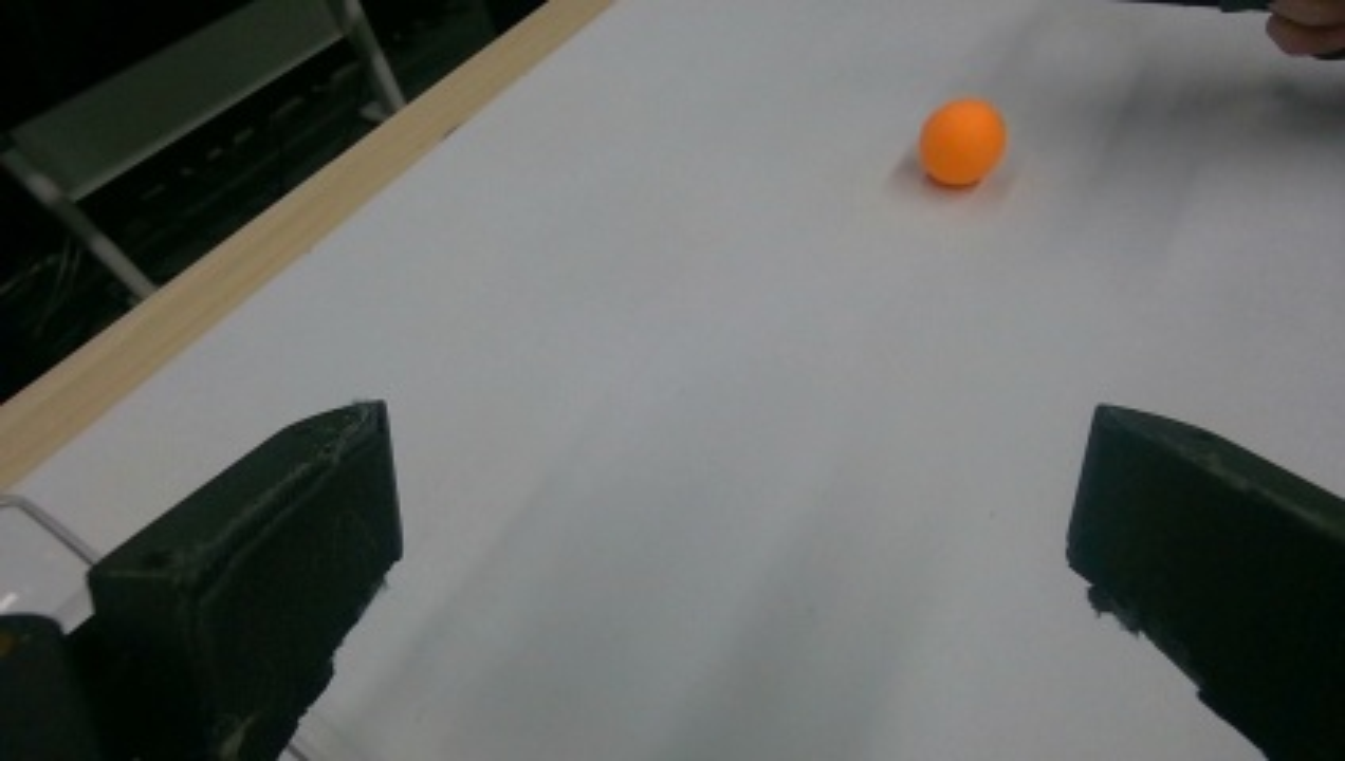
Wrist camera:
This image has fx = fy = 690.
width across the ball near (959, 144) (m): 0.039
